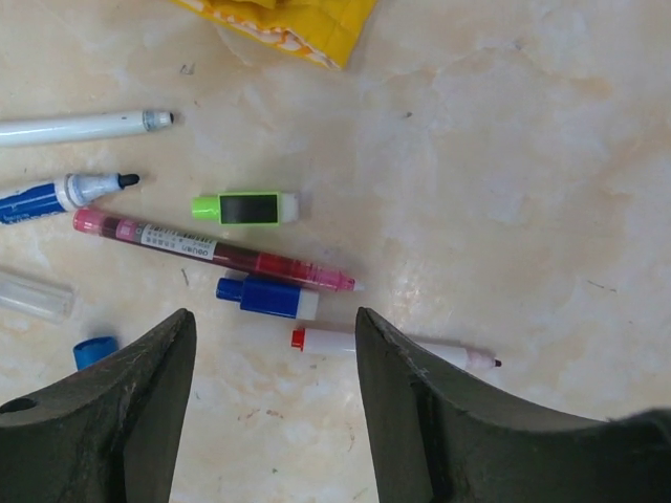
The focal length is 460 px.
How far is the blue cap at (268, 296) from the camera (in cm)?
18.3
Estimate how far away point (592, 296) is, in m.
0.182
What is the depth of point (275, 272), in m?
0.181
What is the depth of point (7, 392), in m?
0.208
